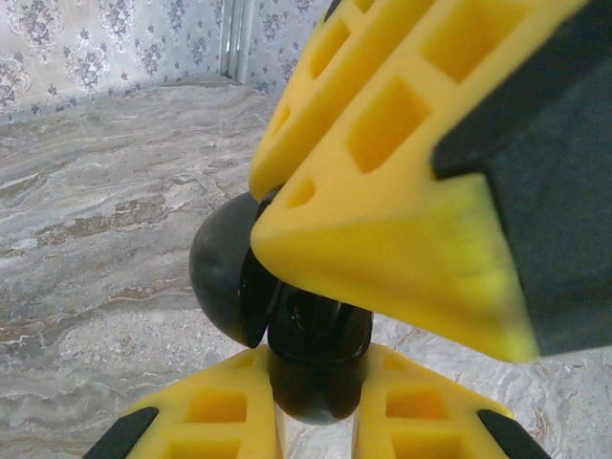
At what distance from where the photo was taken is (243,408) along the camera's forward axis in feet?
0.217

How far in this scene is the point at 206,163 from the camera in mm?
471

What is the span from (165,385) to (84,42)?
47.7 centimetres

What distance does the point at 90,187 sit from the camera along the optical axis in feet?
1.263

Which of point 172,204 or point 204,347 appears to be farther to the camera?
point 172,204

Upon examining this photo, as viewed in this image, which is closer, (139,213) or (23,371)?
(23,371)

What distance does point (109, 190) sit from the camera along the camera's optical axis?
39.0 cm

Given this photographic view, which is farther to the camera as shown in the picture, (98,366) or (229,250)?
(98,366)

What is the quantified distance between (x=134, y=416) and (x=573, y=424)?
0.364 m

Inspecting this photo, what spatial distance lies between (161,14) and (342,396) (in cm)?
67.1

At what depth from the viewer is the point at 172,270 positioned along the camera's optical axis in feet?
1.072

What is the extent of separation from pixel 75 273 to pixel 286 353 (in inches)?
11.62

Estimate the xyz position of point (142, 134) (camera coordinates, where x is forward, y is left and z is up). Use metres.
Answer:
(0.488, 0.212, 0.125)

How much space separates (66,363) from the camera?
0.245m

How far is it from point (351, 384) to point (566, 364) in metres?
0.377

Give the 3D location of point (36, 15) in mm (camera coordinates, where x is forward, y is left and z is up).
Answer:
(437, 315, 251)

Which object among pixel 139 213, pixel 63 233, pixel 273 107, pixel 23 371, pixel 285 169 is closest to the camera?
pixel 285 169

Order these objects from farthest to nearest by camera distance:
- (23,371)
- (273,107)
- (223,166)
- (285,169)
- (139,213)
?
1. (273,107)
2. (223,166)
3. (139,213)
4. (23,371)
5. (285,169)

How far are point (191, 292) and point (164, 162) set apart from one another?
8.12 inches

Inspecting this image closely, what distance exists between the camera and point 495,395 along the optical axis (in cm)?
30.4

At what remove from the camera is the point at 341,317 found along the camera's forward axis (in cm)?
7.3

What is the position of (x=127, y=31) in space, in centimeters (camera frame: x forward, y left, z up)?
(54.5, 25.9, 29.2)

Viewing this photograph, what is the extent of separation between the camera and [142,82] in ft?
1.999
